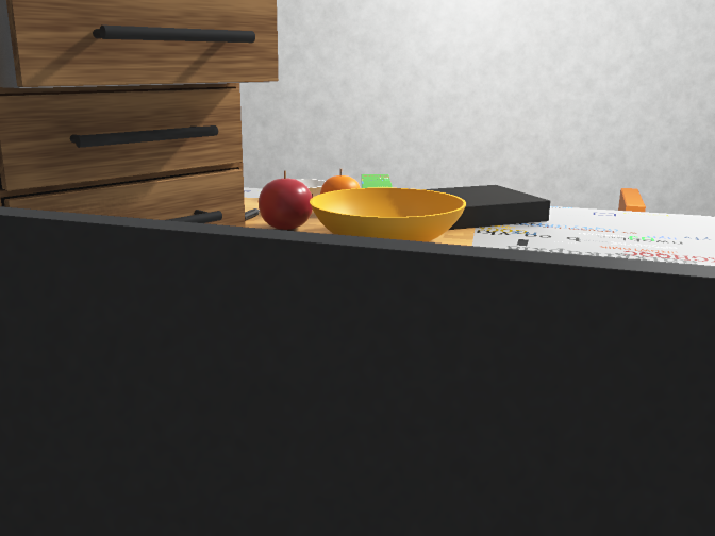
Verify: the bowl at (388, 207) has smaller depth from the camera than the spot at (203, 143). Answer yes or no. No.
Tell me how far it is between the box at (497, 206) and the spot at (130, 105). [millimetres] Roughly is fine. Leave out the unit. 490
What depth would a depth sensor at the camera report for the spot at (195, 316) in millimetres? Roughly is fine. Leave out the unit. 381
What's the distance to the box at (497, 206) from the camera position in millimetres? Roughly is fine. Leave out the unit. 916
